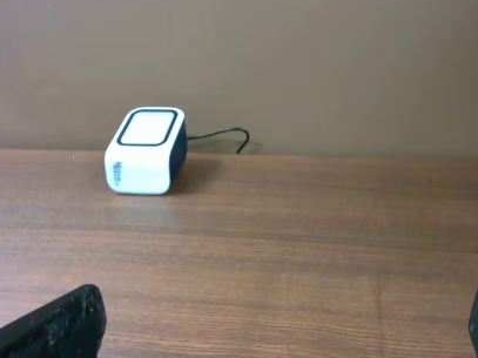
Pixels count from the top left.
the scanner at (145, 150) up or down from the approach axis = down
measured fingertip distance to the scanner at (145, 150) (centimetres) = 44.7
